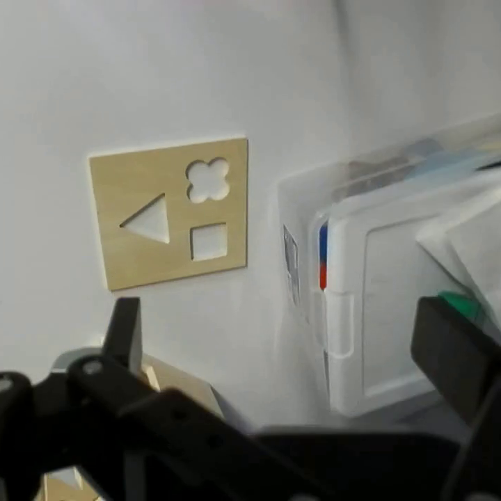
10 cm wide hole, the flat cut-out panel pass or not No.
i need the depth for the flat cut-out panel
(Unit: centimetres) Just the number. 44.1
